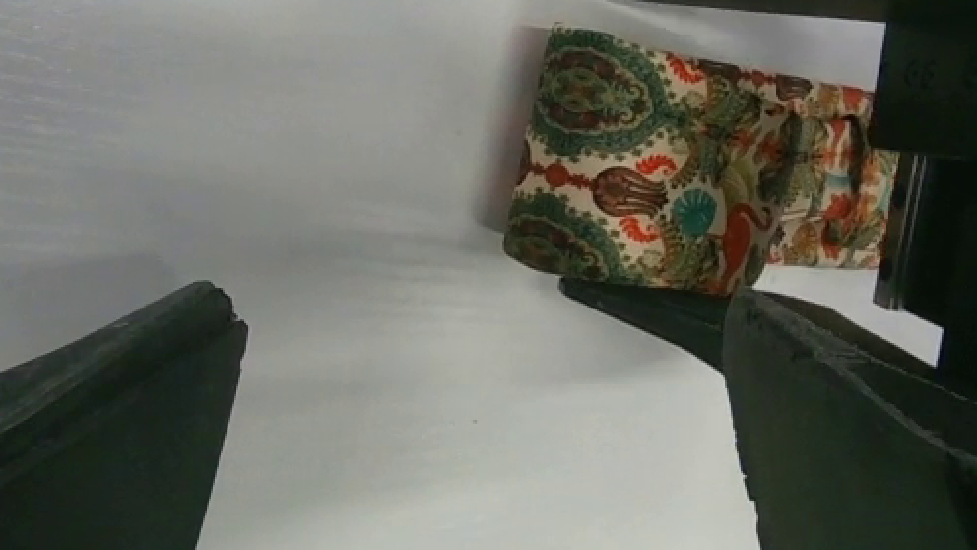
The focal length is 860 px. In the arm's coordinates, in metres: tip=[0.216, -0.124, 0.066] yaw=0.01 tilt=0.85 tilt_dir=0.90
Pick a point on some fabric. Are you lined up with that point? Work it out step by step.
Fabric: at (704, 174)
Where the gripper would land if it went straight down: (337, 223)
Offset right in the image ≈ 0.080 m
Offset up in the image ≈ 0.007 m
Image right, in the arm's axes = (cos(yaw), sin(yaw)) = (cos(0.01), sin(0.01)) = (1.000, 0.010)
Image up, in the arm's axes = (-sin(yaw), cos(yaw)) = (-0.010, 1.000)
Move = offset right × image right + offset up × image up = 0.080 × (1.000, 0.010) + 0.007 × (-0.010, 1.000) = (0.080, 0.008) m
Target = tip + move = (0.216, -0.124) + (0.080, 0.008) = (0.296, -0.116) m
Length of the move = √(0.080² + 0.008²) = 0.080 m
Lined up (within 0.02 m)? 0.080 ≥ 0.02, so no
